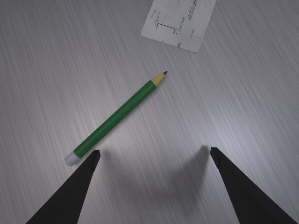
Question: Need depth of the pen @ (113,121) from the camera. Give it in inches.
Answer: 5.1 inches

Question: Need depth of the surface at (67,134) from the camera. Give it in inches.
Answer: 5.4 inches

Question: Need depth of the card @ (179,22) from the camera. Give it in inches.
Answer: 5.7 inches

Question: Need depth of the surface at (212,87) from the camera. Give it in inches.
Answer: 5.4 inches

